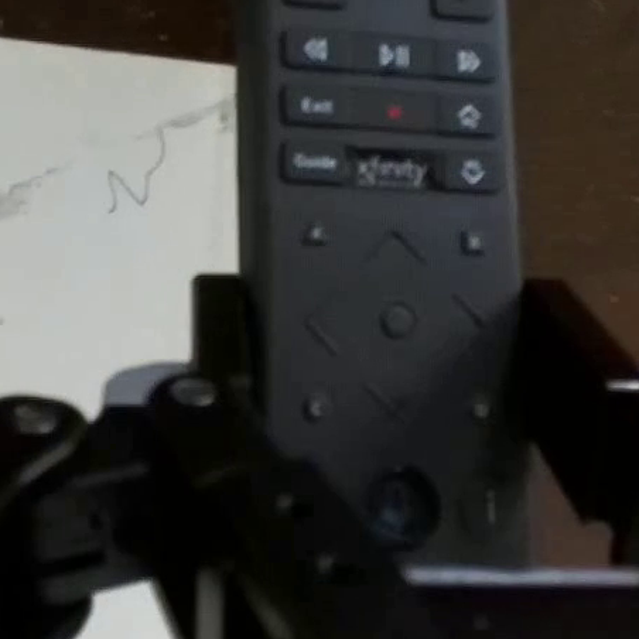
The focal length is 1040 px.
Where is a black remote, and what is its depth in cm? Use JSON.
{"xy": [382, 270], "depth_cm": 15.8}
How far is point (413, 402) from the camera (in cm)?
15.6
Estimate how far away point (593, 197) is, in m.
0.261
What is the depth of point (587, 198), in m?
0.261
